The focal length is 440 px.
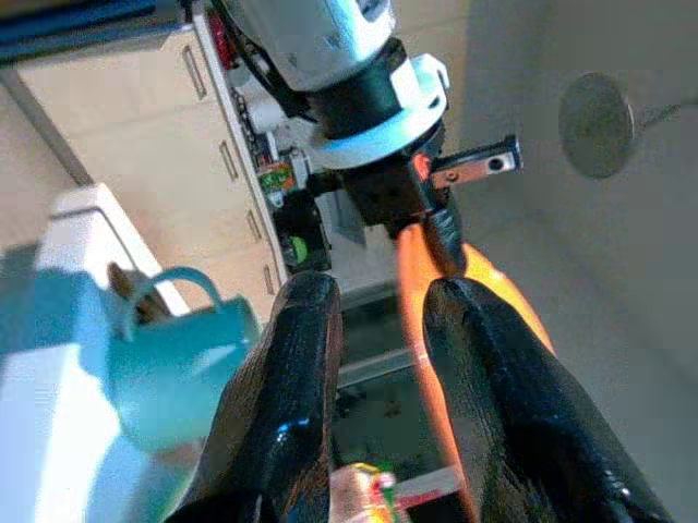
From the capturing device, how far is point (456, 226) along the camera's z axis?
24.3 cm

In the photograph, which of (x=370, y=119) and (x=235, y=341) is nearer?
(x=370, y=119)

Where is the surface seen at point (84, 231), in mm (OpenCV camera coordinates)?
(-177, -16, 295)

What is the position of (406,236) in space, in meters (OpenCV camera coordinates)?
(0.032, -0.010, 0.237)

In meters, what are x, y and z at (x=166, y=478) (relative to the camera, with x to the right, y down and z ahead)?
(-0.113, 0.140, 0.275)

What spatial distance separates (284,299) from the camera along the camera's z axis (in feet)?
0.277

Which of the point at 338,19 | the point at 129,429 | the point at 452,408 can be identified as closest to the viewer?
the point at 452,408

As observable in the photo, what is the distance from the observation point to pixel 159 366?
0.846ft

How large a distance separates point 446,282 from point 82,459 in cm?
19.9

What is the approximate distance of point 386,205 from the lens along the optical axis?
22.0 cm

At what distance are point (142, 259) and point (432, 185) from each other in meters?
0.252

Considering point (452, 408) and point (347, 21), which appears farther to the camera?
point (347, 21)

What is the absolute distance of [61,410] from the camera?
205 mm

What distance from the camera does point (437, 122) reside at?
0.659 ft

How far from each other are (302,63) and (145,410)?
0.207m

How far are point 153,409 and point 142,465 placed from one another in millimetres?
33

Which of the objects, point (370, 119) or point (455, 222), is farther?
point (455, 222)

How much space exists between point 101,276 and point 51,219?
0.068m

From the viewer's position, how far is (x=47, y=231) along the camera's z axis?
30.4 cm

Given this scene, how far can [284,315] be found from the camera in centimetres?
7.5

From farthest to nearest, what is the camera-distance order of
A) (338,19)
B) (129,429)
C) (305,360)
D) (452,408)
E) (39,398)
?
(129,429) > (39,398) > (338,19) > (452,408) > (305,360)

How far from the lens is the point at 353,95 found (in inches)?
7.17

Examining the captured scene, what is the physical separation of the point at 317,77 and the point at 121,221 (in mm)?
230
